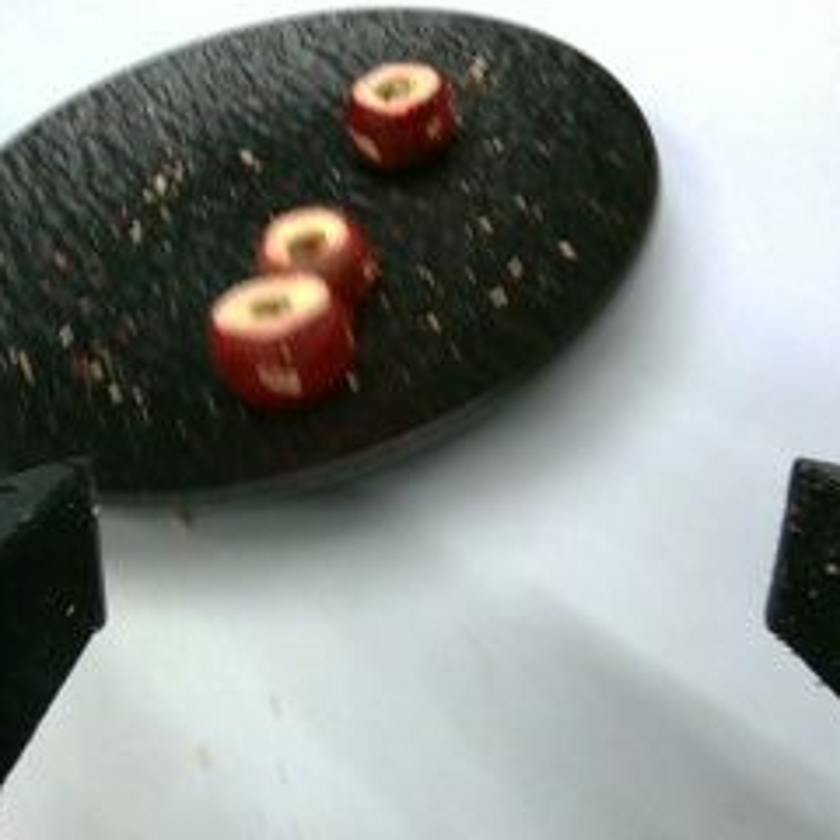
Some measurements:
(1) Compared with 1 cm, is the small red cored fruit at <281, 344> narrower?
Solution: no
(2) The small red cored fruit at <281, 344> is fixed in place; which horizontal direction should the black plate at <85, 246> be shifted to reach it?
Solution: right
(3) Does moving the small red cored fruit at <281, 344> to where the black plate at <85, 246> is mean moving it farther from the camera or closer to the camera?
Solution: farther
